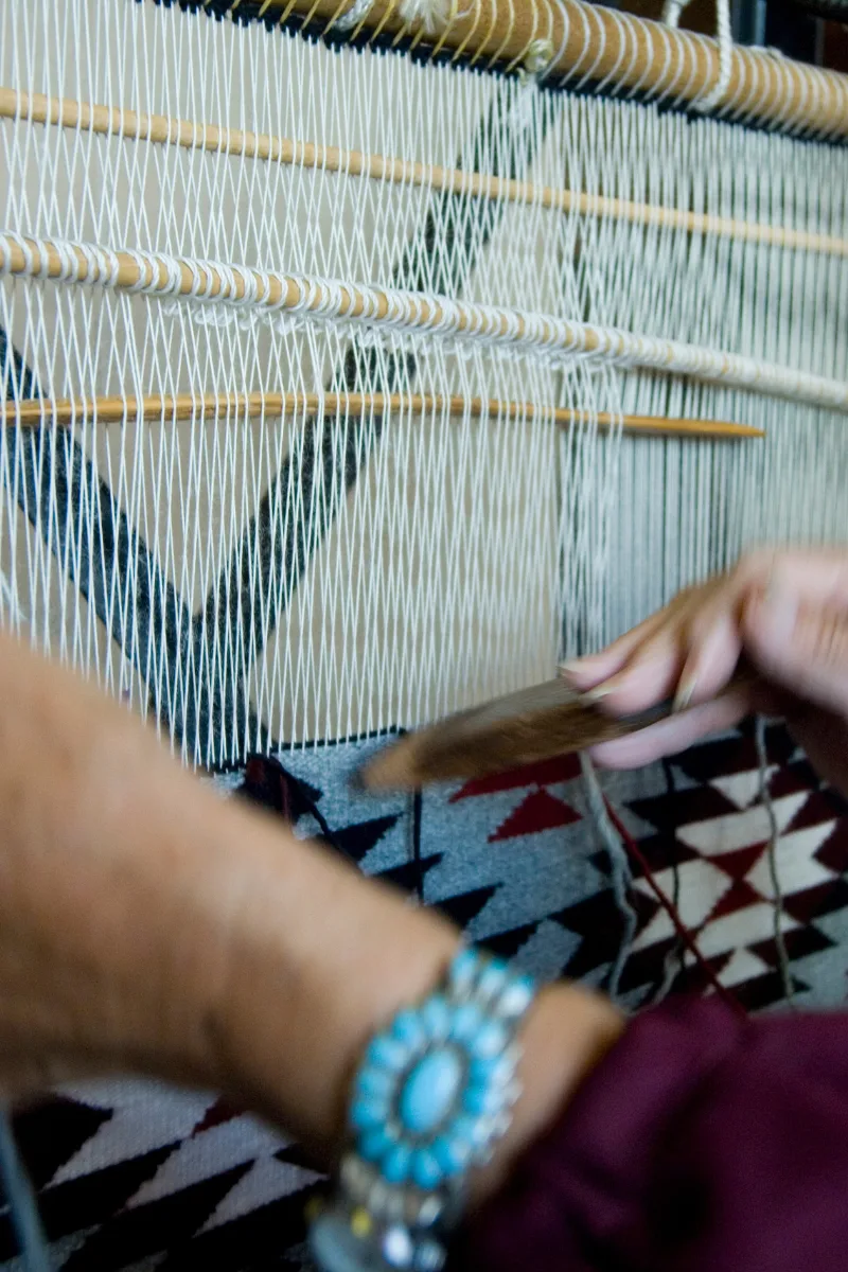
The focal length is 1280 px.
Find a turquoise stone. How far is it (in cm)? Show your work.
Position in the image: (429, 1090)
Edge pixels: (411, 1131), (451, 1047)
Apparent size = √((451 - 411)² + (1131 - 1047)²) = 93 px
True size ≈ 1.9 cm
Depth = focal length × true size / apparent size = 1280 × 1.9 / 93 = 26.2 cm
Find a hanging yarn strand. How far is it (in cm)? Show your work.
Position in the image: (772, 858)
Edge pixels: (759, 718), (790, 1003)
Apparent size = √((790 - 759)² + (1003 - 718)²) = 287 px
True size ≈ 12.9 cm
Depth = focal length × true size / apparent size = 1280 × 12.9 / 287 = 57.5 cm
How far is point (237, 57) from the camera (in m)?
0.398
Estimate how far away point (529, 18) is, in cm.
40.9
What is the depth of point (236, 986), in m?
0.261
